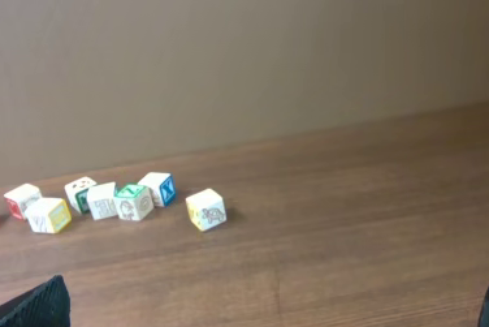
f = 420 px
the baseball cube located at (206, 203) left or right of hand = left
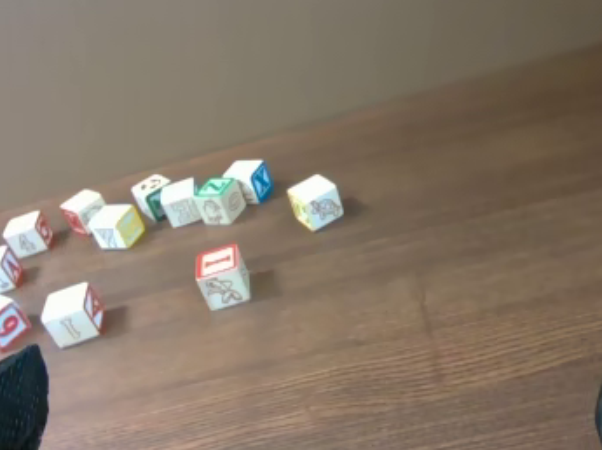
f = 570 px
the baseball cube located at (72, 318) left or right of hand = left
